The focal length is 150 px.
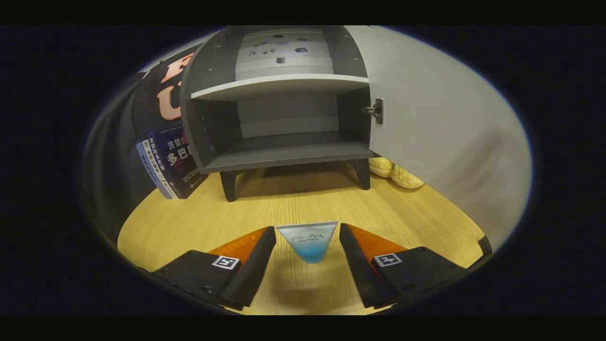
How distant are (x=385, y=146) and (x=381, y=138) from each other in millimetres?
21

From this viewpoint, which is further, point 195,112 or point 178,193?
point 178,193

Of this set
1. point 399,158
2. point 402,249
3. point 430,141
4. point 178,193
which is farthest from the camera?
point 178,193

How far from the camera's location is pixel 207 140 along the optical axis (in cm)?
31.1

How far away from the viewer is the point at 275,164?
1.011 feet

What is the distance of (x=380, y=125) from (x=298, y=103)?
0.336 meters

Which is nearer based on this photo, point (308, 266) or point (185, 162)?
point (308, 266)

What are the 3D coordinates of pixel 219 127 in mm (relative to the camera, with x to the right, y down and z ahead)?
(-246, -159, 371)

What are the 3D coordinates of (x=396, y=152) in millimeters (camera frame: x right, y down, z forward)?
(165, -50, 248)

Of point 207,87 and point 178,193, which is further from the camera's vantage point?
point 178,193

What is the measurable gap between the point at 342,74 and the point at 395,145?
1.088 ft

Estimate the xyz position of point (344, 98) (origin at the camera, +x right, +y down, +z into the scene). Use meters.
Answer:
(0.124, -0.296, 0.440)

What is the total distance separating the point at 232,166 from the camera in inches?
11.79

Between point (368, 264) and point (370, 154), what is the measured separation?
29.6 cm

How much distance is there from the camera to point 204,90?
0.741 ft

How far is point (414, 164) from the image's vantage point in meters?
0.204

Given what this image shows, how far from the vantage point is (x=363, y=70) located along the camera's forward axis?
262mm

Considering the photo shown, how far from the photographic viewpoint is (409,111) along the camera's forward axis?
7.22 inches

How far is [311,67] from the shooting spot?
41.2 cm

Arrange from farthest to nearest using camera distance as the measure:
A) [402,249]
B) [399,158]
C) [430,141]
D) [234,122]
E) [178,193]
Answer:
[234,122] > [178,193] > [399,158] > [430,141] > [402,249]

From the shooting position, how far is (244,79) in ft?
1.346

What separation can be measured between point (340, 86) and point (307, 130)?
249 mm

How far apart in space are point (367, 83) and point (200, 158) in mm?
420
